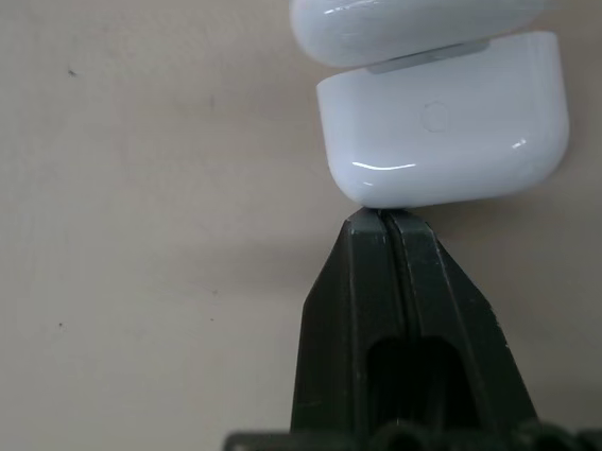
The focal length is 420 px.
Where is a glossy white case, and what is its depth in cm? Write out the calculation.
Pixel: (470, 126)
Edge pixels: (325, 145), (565, 106)
Apparent size = √((565 − 325)² + (145 − 106)²) = 243 px
Actual size ≈ 4.5 cm
Distance from the camera = focal length × actual size ÷ apparent size = 420 × 4.5 ÷ 243 = 7.8 cm
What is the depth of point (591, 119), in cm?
8.2
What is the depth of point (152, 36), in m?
0.109
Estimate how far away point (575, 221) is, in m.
0.081
